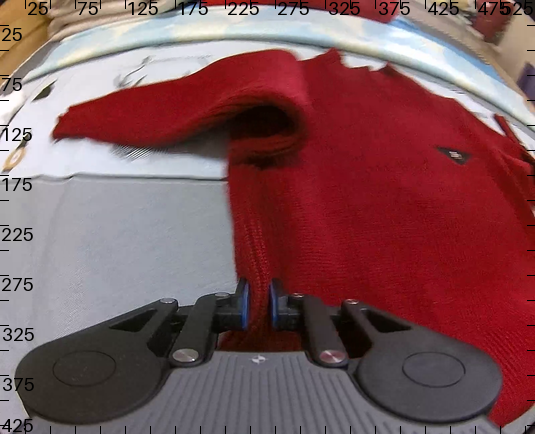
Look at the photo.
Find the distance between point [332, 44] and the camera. It's about 12.6 inches away.
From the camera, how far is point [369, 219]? Depth: 7.0 inches.
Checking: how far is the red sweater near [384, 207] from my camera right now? Depth: 7.2 inches.
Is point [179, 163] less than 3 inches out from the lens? Nope.
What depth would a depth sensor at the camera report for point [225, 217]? I'd estimate 7.5 inches.
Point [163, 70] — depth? I'd say 10.9 inches.
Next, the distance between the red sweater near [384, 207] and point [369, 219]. Roughly 0.8 inches in a straight line.
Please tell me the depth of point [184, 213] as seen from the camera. 7.6 inches or so.
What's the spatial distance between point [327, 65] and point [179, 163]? Roughly 9.5 inches.
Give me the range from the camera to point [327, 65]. Close to 11.1 inches.
